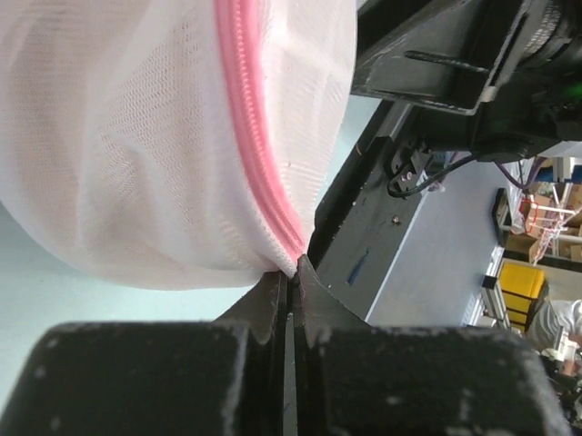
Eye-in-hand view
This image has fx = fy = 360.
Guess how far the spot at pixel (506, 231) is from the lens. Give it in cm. ~80.1 cm
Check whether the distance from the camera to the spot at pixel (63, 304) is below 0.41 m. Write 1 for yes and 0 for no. 1
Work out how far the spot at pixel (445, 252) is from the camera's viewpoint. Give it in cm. ~58.2 cm
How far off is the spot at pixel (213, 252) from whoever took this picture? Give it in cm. ~12.7 cm
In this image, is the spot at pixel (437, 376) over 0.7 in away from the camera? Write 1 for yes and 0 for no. 1
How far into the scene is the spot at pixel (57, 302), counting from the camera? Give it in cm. ~19.2 cm
